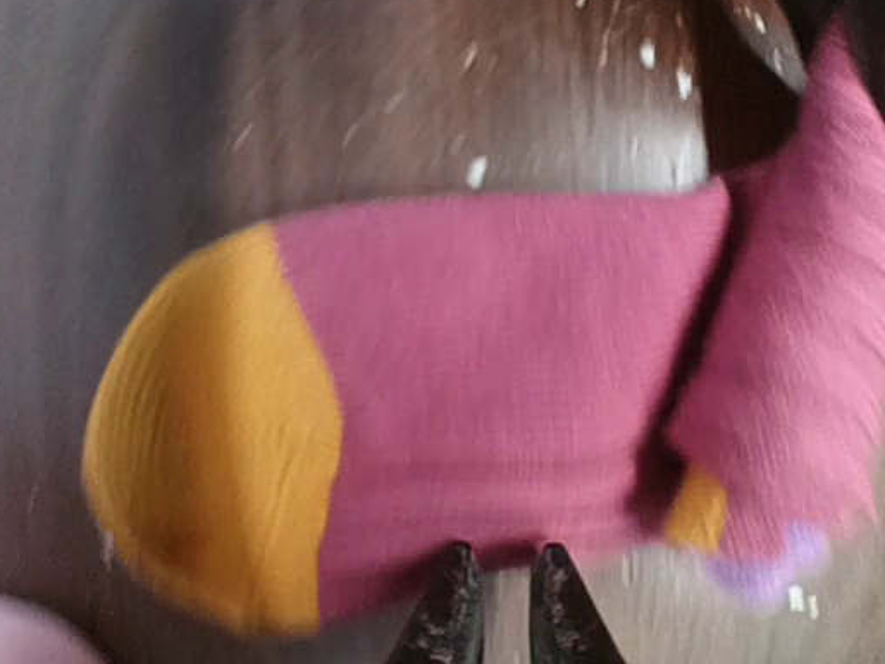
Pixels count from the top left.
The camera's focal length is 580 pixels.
(1) In 3D, how far are the fingertips from the socks @ (503,356)?
Solution: Approximately 0.04m.
